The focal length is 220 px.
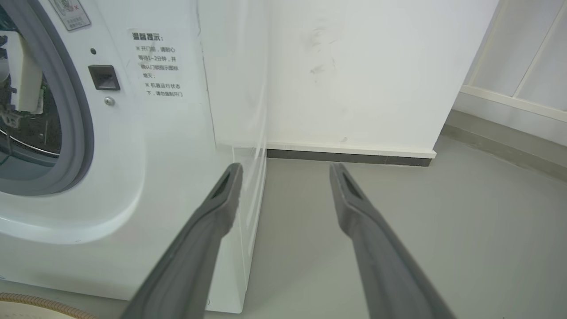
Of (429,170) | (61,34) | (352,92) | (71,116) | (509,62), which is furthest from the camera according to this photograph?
(509,62)

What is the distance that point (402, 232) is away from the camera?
0.632 m

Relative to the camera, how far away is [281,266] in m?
0.549

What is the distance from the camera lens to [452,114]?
1.233 metres

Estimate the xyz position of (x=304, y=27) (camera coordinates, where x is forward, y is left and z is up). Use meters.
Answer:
(0.677, -0.068, 0.406)

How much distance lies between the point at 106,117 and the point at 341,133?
76.4 centimetres

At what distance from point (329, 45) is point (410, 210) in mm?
597

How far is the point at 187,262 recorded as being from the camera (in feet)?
0.208

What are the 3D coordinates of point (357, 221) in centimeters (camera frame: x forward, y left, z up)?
(8.1, -2.8, -2.4)

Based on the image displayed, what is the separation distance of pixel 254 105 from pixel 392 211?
1.856ft

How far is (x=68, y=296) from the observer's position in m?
0.453

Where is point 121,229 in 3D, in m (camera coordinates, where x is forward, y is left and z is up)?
(0.291, 0.219, -0.099)

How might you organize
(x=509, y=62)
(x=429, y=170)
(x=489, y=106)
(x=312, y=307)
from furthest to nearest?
(x=489, y=106)
(x=509, y=62)
(x=429, y=170)
(x=312, y=307)

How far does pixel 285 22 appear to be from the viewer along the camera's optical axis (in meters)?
0.675

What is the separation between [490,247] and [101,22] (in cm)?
92.1

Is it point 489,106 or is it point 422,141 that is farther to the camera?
point 489,106

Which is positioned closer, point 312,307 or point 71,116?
point 71,116

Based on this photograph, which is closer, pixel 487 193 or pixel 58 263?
pixel 58 263

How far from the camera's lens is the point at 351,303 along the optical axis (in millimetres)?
478

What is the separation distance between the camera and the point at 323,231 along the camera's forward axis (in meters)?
0.641

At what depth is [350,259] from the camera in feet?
1.860

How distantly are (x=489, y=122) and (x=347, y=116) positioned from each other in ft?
3.116

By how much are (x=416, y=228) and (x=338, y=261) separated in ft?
0.913
